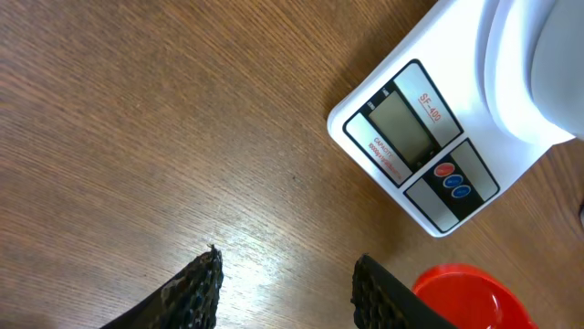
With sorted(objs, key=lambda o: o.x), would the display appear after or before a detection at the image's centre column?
After.

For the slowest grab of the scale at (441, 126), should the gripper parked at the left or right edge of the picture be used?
Left.

